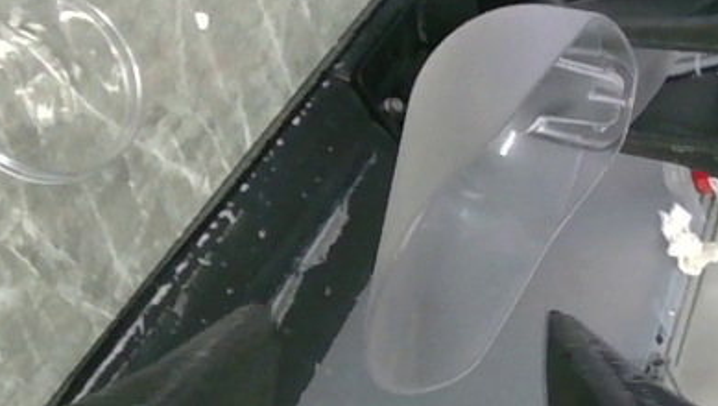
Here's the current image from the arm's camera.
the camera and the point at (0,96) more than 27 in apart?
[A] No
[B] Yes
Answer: A
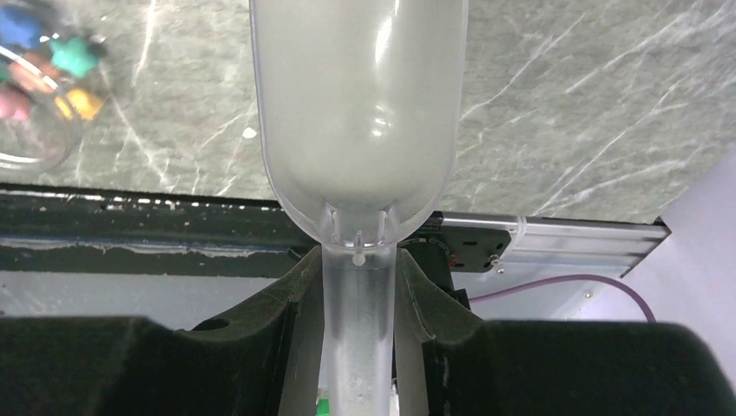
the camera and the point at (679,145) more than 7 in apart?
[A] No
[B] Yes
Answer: B
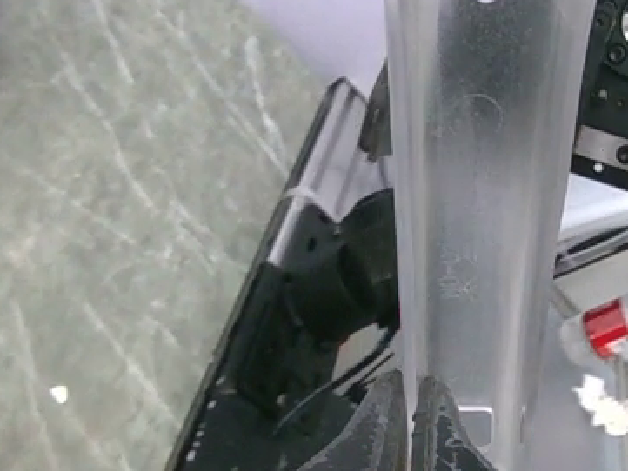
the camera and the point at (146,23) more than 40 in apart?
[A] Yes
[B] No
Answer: B
